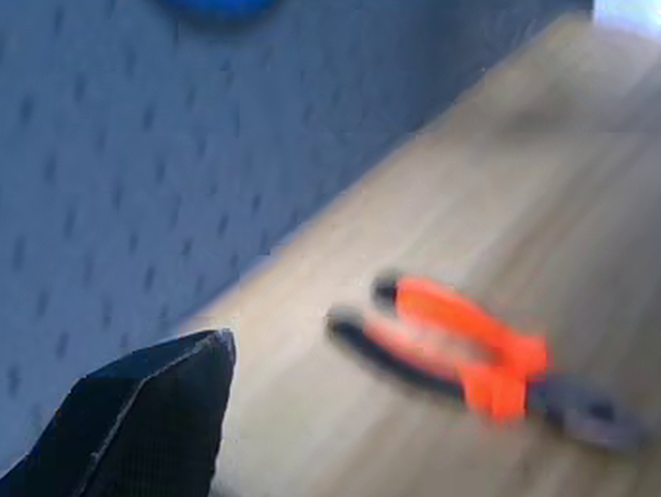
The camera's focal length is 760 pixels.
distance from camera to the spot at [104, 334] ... 0.360 m
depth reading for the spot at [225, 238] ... 0.405 m
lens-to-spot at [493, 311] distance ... 0.376 m
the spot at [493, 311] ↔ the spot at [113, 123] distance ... 0.196 m
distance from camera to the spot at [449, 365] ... 0.340 m
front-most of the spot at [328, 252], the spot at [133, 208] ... the spot at [133, 208]
